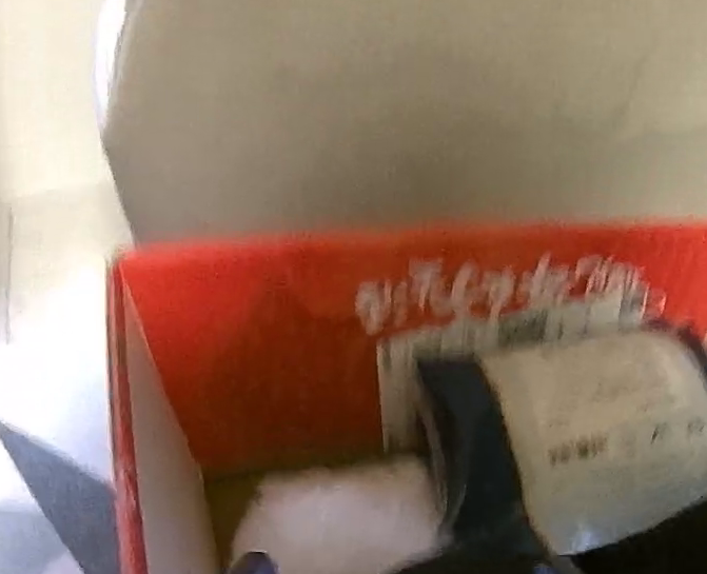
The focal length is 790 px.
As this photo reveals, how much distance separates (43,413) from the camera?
1.273 feet

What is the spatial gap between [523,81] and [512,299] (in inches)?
3.96

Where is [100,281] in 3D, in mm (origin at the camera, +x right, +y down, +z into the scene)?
(-465, -17, 1405)

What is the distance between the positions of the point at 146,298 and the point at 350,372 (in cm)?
9.3

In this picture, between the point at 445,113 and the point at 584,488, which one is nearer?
the point at 584,488

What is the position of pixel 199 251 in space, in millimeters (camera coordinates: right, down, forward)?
(-56, -14, 285)

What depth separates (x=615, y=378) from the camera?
1.001 feet

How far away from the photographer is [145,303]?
287 mm

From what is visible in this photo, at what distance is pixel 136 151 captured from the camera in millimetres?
412

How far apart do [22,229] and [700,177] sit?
1.415 m

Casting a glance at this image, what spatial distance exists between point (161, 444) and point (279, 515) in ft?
0.156

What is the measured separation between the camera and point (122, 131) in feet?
1.328

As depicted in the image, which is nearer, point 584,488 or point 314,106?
point 584,488

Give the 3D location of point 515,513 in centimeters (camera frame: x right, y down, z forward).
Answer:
(5.9, 8.2, 27.6)

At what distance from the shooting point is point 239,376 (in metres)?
0.317

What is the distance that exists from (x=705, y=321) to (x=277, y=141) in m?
0.232

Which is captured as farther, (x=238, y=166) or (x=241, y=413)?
(x=238, y=166)

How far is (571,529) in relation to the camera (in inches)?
10.88

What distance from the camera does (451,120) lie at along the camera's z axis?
362 millimetres

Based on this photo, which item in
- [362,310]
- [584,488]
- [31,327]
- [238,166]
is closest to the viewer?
[584,488]

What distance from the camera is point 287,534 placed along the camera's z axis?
250mm

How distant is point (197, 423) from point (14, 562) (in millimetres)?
106

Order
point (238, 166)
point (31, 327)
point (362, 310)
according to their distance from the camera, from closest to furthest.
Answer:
point (362, 310) → point (238, 166) → point (31, 327)
